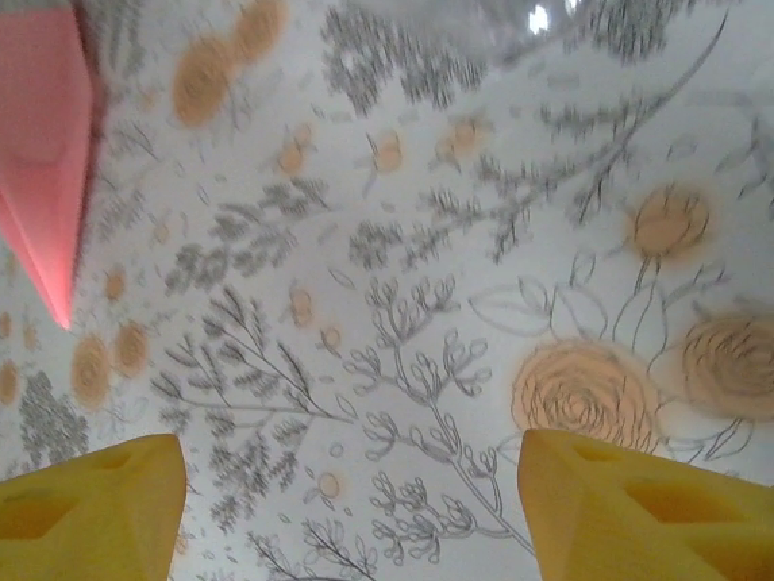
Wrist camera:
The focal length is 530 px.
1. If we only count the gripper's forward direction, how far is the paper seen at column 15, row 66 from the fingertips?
Roughly 26.3 centimetres ahead of the tips.
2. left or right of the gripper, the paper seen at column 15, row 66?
Confirmed: left.
